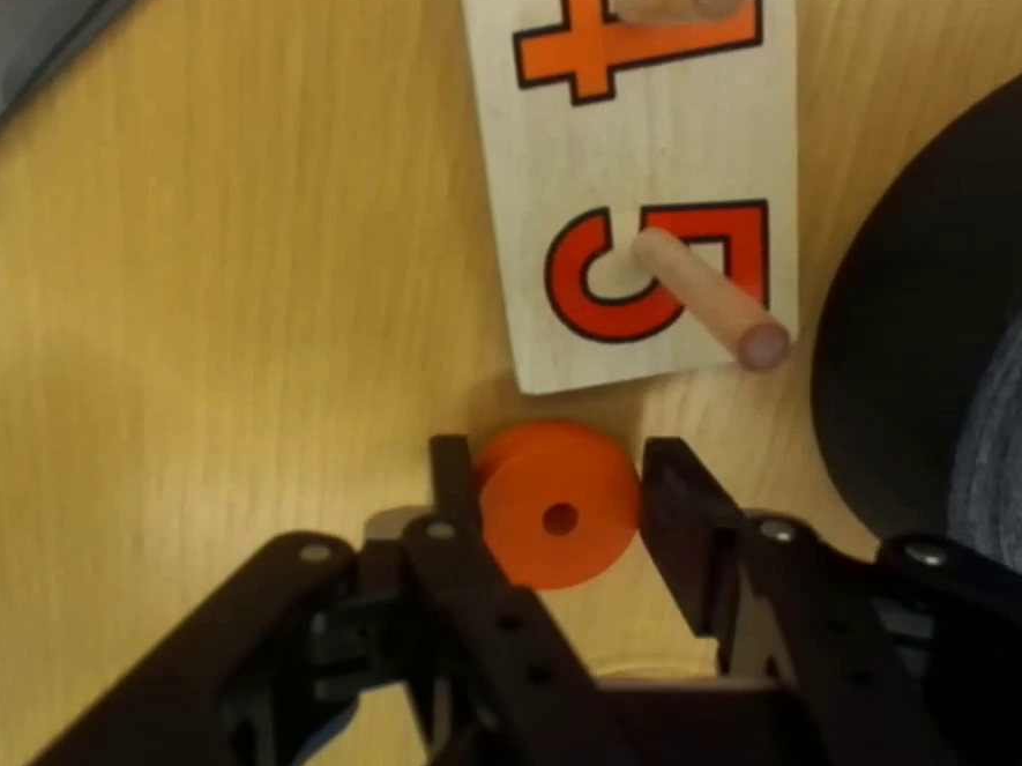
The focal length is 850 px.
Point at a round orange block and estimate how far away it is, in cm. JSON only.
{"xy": [554, 473], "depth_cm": 16.5}
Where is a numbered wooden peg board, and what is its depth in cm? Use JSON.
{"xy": [636, 114], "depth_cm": 14.3}
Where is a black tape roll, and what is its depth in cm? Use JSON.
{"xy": [981, 328], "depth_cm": 12.4}
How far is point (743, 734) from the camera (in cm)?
8.9
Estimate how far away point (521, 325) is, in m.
0.16
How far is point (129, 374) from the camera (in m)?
0.17
